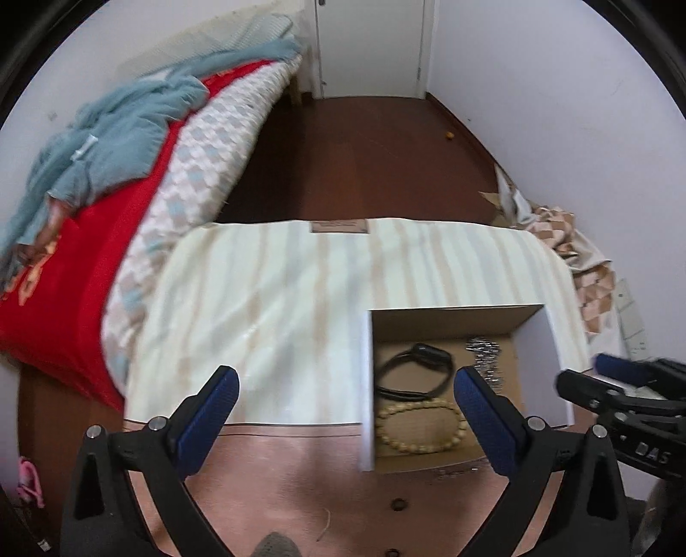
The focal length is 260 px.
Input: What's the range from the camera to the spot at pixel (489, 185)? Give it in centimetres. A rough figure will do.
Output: Its depth is about 110 centimetres.
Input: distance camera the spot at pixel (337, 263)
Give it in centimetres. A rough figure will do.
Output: That's 30 centimetres.
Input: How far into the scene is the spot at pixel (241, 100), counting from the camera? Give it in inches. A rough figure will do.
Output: Depth: 24 inches.
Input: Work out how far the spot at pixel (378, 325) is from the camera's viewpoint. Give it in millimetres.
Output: It's roughly 221 millimetres from the lens.
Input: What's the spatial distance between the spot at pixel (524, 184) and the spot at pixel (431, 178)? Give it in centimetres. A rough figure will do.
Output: Roughly 45 centimetres.
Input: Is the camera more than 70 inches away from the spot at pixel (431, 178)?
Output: nope
